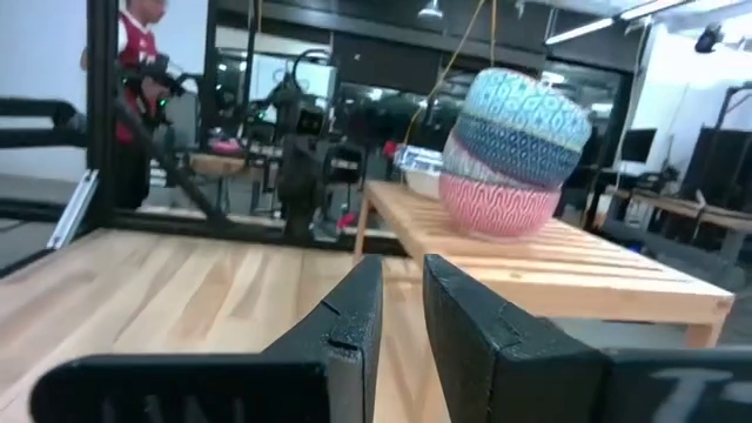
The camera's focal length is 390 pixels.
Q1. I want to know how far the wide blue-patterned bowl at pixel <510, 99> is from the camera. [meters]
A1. 0.321 m or so.

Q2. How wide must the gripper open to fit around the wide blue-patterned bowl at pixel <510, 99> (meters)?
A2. About 0.042 m across.

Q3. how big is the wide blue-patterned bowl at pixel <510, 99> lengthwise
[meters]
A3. Probably 0.108 m.

